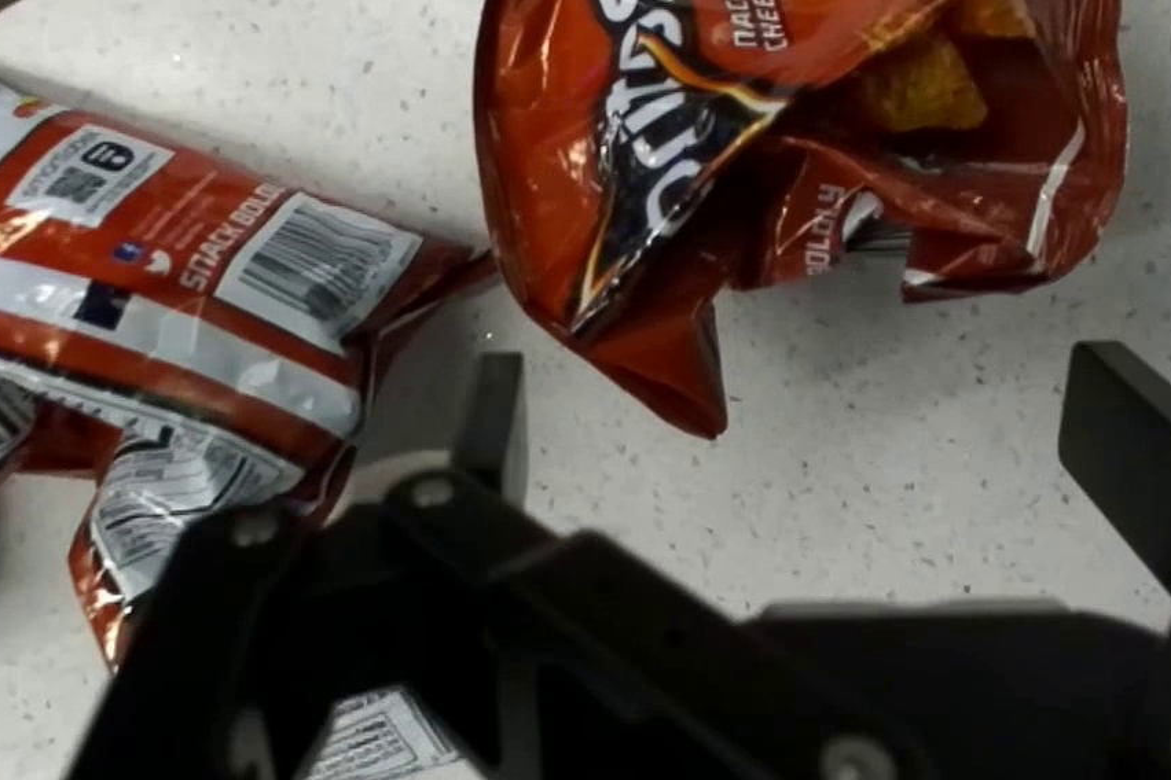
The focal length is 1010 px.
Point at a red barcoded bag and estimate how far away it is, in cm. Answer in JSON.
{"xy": [136, 322], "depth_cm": 22.7}
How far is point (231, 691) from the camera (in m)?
0.09
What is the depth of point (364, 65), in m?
0.26
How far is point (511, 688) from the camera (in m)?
0.10
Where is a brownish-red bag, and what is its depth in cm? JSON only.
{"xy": [796, 91], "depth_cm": 19.1}
